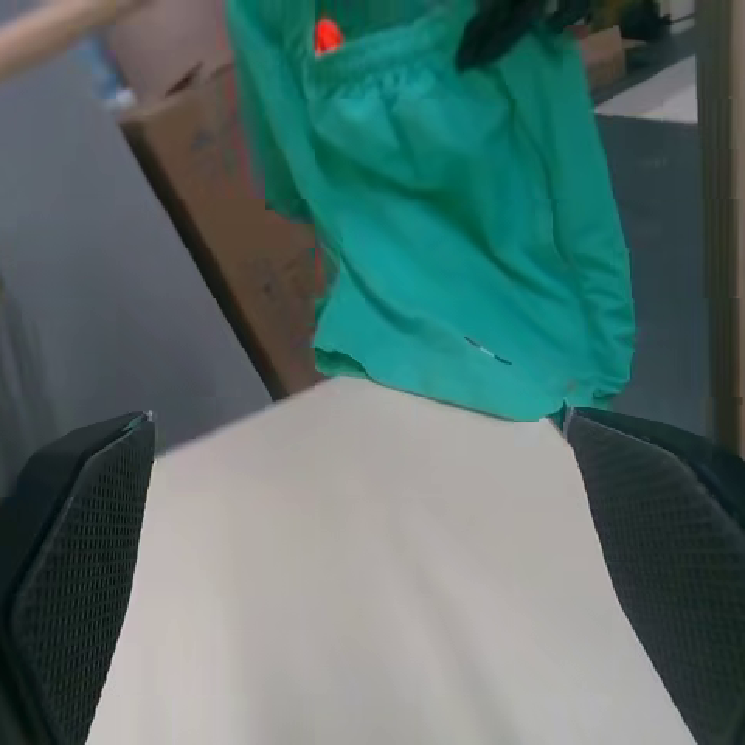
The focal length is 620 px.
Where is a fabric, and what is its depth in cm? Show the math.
Pixel: (455, 190)
Endpoints: (313, 226), (603, 158)
Size in pixels = sqrt((603 - 313)**2 + (226 - 158)**2) = 298 px
Actual size ~ 20.9 cm
Distance = focal length * actual size / size in pixels = 620 * 20.9 / 298 = 43.5 cm
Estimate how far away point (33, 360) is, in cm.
67.3
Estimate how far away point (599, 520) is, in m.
0.097
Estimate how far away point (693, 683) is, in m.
0.074
